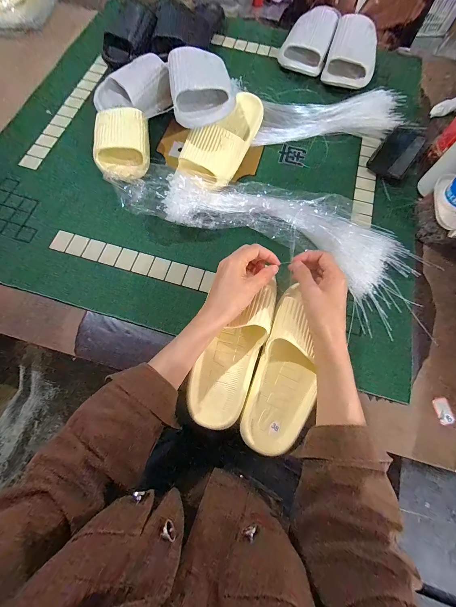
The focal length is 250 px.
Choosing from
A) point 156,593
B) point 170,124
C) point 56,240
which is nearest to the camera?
point 156,593

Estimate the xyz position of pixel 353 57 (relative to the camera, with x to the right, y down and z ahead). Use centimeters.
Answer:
(29.1, -57.3, 58.2)

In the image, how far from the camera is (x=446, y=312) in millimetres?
423

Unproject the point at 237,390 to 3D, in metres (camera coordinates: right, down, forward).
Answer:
(0.014, 0.120, 0.346)

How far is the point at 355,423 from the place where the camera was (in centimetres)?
28.6

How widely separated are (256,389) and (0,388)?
0.902m

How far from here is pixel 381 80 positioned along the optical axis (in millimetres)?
622

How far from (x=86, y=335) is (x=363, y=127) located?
0.702 m

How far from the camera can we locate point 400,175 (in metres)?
0.517

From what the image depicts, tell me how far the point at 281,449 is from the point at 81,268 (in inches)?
16.52

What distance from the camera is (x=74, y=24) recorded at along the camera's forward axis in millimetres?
791

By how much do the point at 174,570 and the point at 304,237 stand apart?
45.0 centimetres

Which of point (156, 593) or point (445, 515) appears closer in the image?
point (156, 593)

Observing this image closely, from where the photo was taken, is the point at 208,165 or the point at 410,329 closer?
the point at 410,329

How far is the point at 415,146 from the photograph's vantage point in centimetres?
53.7

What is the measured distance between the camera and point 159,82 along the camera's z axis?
49.3 cm

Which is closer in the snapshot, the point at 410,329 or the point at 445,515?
the point at 410,329

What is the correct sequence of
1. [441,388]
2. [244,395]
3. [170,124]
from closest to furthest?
[244,395]
[441,388]
[170,124]

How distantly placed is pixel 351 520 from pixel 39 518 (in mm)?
283

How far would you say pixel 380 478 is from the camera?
0.855 feet

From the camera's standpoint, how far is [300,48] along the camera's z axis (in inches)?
24.11

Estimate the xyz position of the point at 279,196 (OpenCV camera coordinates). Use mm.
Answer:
(93, -194, 452)

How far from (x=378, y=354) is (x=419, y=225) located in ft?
0.884
